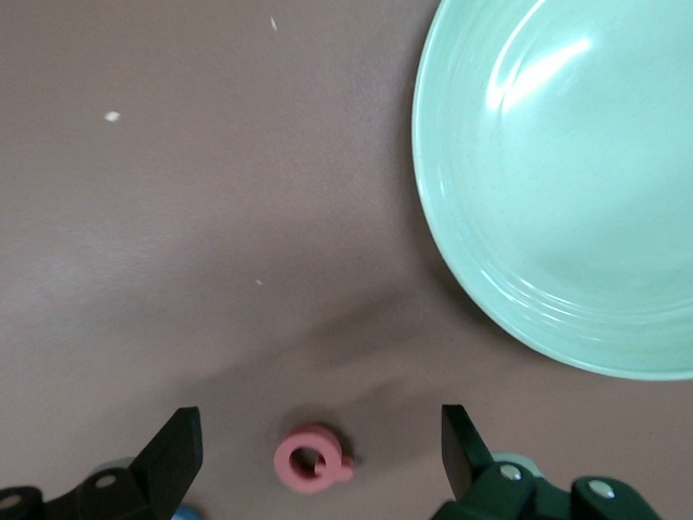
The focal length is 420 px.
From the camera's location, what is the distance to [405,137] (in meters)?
0.18

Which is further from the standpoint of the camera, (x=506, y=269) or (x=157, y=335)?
(x=157, y=335)

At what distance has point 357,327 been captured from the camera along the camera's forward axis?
7.69 inches

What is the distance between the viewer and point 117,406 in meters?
0.21

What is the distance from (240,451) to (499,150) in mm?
188

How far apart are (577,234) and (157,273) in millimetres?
189

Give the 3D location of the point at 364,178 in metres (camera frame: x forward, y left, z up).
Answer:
(0.183, -0.007, 0.036)

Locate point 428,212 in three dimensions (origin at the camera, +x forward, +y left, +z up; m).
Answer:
(0.158, -0.030, 0.018)

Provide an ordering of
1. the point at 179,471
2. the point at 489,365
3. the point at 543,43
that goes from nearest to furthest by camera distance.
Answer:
the point at 179,471, the point at 543,43, the point at 489,365

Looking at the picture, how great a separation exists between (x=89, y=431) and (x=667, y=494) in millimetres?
290

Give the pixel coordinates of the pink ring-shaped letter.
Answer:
[311, 460]

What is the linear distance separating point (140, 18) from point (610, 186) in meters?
0.21

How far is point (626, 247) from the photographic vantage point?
179 mm

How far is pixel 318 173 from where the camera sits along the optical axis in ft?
0.60

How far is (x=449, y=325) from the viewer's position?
0.19 meters

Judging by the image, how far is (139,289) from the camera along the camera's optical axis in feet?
0.65

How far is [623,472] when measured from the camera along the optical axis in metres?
0.20

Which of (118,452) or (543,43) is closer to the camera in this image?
(543,43)
